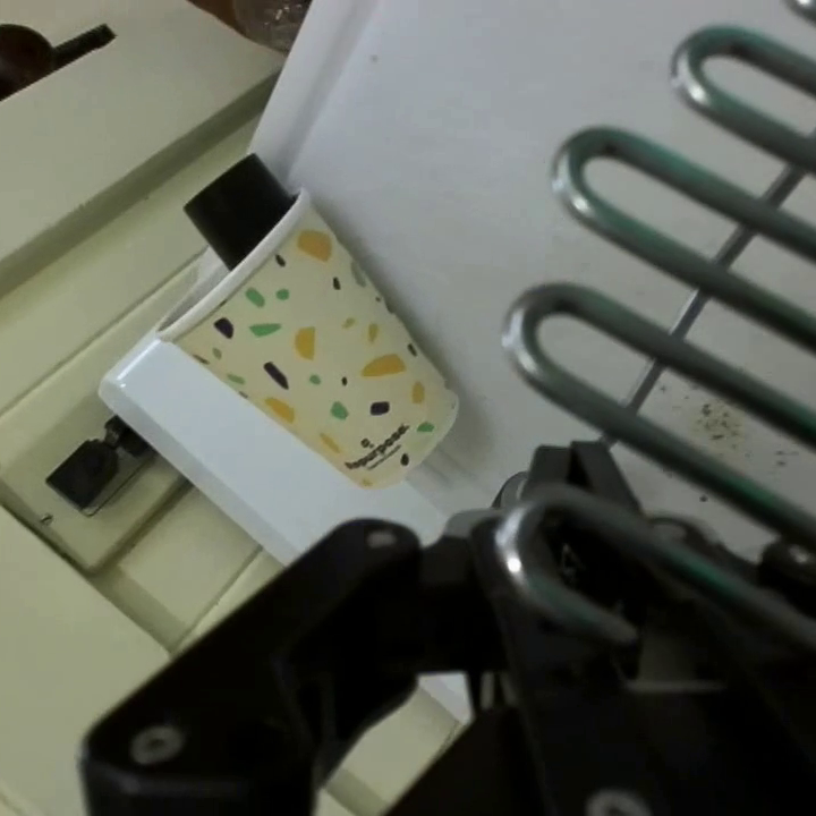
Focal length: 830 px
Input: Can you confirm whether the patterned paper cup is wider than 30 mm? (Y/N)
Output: Y
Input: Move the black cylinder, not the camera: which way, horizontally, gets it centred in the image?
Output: right
